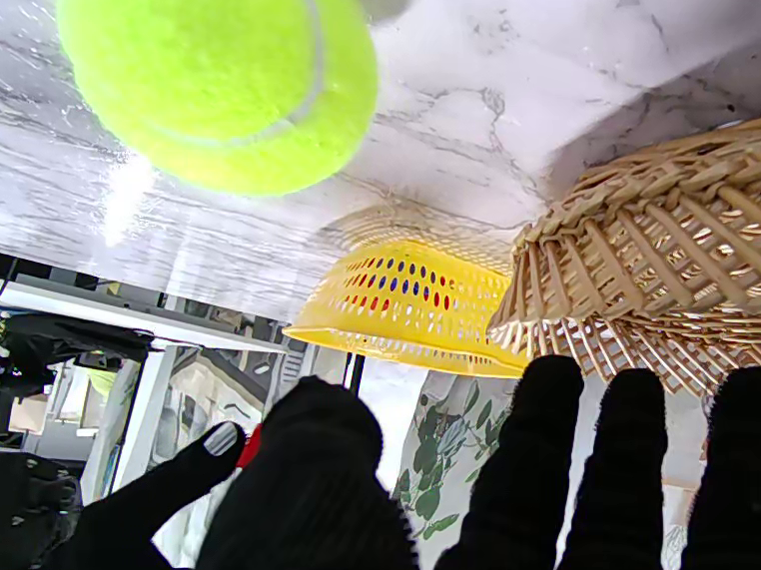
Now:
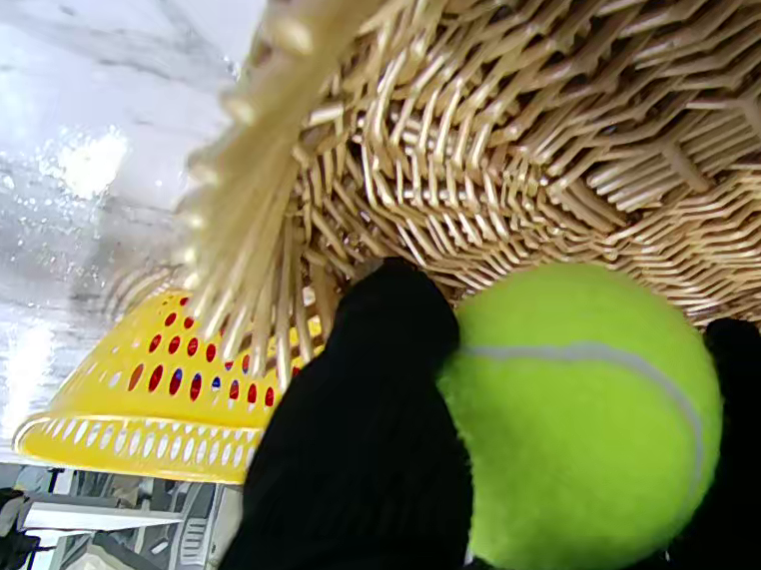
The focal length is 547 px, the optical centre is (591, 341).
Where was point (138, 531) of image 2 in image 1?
[242, 353]
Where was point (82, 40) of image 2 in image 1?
[432, 140]
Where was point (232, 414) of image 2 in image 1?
[443, 339]
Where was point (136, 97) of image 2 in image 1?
[445, 162]
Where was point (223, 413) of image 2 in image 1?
[438, 338]
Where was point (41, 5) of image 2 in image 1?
[419, 125]
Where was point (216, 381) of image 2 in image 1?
[431, 313]
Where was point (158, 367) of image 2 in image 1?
[396, 299]
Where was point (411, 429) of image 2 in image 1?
on the gripper
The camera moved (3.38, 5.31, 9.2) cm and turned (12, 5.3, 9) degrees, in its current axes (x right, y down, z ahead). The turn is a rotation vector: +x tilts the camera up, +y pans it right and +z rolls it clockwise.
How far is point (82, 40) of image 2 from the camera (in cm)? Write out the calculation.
Same point in image 1: (432, 140)
Lens distortion: too large to triangulate
Depth by eye ≈ 13.4 cm
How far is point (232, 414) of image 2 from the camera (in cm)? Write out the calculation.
Same point in image 1: (443, 339)
Lens distortion: small
Without the rotation = (443, 339) rotated by (-12, -5.3, -9) degrees = (393, 486)
Shift in x = 393 - 232 = 161 px
Pixels from centre = 393 - 591 = -198 px
Depth = (focal length × move right - pixels from centre × move ahead) / shift = (547 × 3.38 - (-198) × 9.2) / 161 = (1848.86 - (-1821.6)) / 161 = 3670.46 / 161 = 22.8 cm
